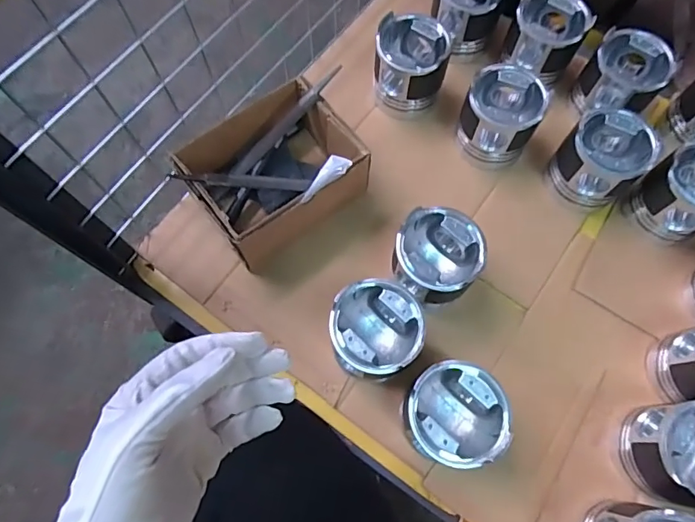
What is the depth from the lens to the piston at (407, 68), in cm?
64.4
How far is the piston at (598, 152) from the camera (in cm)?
60.0
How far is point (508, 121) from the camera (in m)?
0.575
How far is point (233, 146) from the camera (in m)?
0.548
